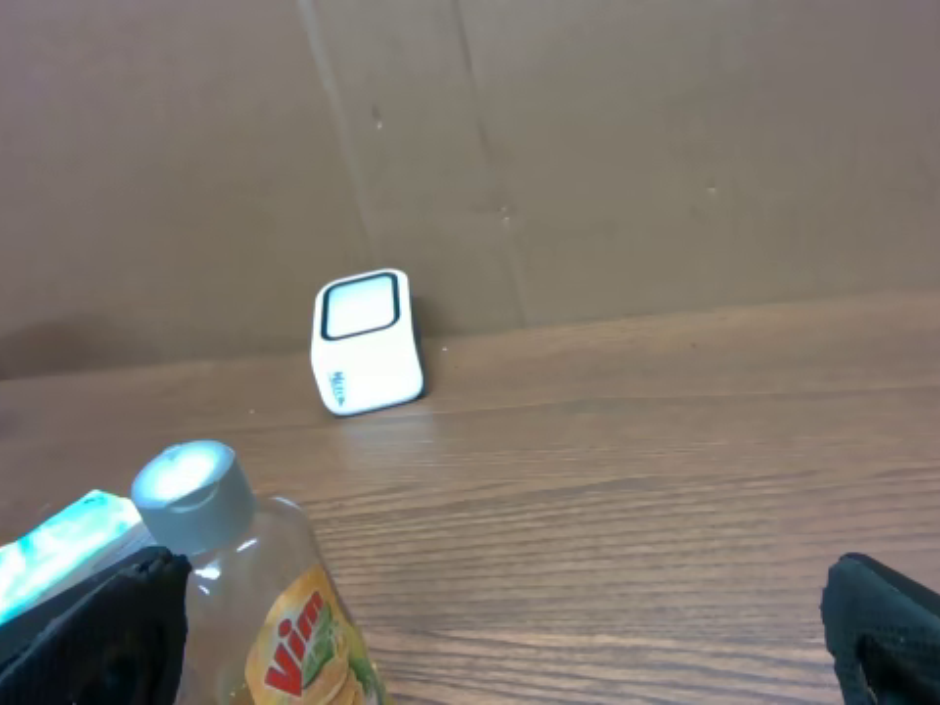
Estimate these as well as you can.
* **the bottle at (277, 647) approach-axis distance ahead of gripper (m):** 0.076
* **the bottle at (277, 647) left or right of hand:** left
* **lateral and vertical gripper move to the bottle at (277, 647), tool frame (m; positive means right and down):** (-0.081, 0.104)
